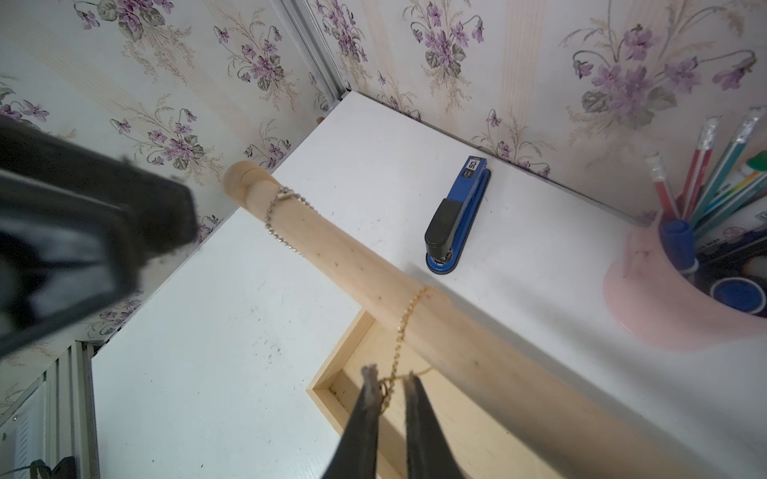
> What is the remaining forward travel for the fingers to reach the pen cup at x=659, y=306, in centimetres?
9.9 cm.
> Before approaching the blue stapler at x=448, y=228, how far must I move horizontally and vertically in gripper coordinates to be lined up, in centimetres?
Right by 6.9 cm, down by 4.0 cm.
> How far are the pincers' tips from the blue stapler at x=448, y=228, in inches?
9.1 in.
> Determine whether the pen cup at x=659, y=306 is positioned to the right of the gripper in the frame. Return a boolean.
True
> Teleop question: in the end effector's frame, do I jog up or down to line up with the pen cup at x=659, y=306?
Down.
